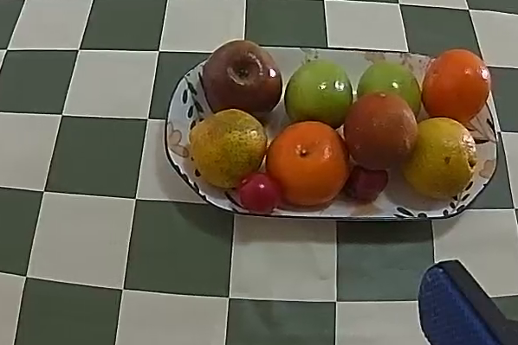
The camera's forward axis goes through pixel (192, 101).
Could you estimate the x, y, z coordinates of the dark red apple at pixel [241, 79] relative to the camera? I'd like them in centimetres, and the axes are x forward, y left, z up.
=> (39.9, -3.1, 2.2)
